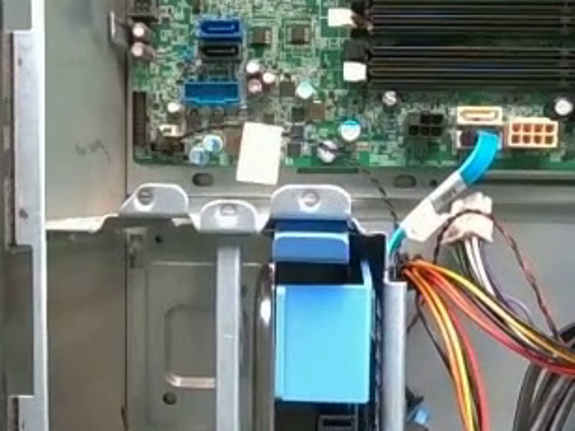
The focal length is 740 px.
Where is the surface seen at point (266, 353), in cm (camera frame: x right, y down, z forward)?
(-0.5, 3.3, 17.6)

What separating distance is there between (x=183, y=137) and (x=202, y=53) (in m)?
0.04

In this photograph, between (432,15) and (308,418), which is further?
(432,15)

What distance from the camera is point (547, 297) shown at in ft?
1.03

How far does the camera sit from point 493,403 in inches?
12.26

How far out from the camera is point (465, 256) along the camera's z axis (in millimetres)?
299

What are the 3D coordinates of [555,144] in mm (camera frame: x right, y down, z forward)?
(106, -28, 294)

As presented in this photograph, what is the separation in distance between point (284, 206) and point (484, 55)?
16.6cm

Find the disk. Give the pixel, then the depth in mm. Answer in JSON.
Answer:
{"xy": [322, 336], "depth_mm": 170}

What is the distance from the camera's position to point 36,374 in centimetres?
15.7

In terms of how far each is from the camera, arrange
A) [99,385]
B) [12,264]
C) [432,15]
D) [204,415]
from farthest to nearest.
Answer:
[204,415] > [432,15] > [99,385] > [12,264]

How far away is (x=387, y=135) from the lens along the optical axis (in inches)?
11.93

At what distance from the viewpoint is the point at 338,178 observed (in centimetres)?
31.1

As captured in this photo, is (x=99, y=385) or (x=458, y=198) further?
(x=458, y=198)

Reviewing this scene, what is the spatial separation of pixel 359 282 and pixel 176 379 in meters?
0.17

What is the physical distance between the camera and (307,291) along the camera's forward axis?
0.17 m

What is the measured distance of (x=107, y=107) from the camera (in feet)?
0.94

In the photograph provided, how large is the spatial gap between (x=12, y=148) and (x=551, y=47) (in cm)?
22.1
